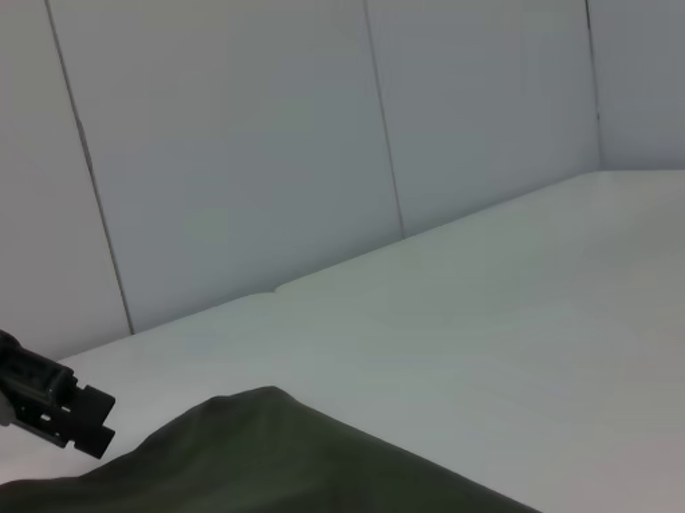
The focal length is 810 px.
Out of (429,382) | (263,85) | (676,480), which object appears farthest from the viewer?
(263,85)

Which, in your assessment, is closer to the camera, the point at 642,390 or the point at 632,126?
the point at 642,390

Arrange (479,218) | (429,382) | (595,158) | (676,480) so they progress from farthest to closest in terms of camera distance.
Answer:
(595,158) → (479,218) → (429,382) → (676,480)

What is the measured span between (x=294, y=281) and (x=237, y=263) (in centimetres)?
6.9

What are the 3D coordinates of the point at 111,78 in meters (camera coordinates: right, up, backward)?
(-0.238, 0.184, -0.837)

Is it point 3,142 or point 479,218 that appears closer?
point 3,142

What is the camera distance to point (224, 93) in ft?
2.982

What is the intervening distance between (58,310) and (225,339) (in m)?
0.189

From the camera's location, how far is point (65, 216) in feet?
2.708

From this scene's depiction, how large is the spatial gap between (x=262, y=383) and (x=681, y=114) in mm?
760

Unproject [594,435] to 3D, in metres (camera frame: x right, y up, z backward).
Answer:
(0.143, -0.102, -0.471)

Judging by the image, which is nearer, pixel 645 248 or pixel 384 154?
pixel 645 248

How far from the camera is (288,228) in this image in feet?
3.201

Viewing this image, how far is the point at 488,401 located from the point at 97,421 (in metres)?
0.250

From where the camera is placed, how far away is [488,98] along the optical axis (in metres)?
1.125

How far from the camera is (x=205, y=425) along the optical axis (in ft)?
1.731

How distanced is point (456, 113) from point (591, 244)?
31.2cm

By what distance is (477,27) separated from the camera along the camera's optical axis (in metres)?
1.099

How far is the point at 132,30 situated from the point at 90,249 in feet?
0.765

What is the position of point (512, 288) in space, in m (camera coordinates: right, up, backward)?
(0.159, -0.030, -0.766)

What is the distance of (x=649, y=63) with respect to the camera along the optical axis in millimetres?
1136

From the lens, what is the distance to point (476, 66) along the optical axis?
3.629 ft

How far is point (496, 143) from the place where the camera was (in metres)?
1.143
